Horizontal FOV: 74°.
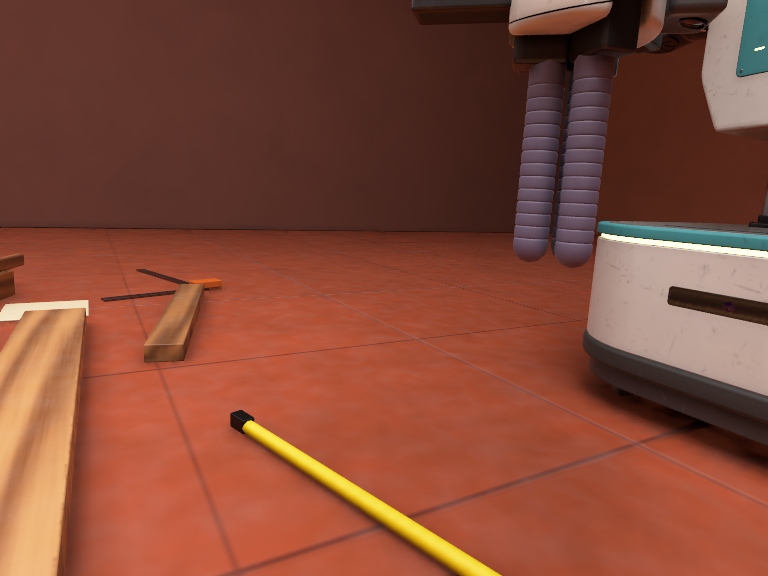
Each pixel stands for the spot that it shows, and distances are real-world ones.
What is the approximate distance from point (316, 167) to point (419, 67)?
1202mm

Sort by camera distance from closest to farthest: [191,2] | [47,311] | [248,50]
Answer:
[47,311]
[191,2]
[248,50]

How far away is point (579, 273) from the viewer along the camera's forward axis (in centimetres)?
215.2

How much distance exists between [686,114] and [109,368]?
486.4 centimetres

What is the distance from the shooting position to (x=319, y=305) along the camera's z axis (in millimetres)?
1288

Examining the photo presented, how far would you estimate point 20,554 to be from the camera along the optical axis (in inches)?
13.06

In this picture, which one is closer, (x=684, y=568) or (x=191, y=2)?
(x=684, y=568)

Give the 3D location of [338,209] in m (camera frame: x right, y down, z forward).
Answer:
(-0.352, -0.607, 3.926)

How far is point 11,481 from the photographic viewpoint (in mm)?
412

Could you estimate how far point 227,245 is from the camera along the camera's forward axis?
8.396 feet

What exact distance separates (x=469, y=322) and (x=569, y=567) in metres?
0.802

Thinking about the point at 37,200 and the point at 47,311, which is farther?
the point at 37,200

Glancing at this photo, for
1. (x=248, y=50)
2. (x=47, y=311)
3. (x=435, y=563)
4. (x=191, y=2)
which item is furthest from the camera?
(x=248, y=50)

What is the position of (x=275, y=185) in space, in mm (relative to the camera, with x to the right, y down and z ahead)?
(-779, -736, 3648)

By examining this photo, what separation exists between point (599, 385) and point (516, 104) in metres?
4.309

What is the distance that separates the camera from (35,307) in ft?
3.629

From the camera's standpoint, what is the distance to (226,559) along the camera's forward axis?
0.388m

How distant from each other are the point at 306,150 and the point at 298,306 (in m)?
2.691

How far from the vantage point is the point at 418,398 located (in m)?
0.720

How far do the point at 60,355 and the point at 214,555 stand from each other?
0.476 m

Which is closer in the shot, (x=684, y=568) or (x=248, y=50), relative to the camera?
(x=684, y=568)

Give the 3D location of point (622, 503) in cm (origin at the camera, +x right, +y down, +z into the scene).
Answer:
(22.9, 20.7, 48.8)

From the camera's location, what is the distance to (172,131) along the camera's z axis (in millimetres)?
3255
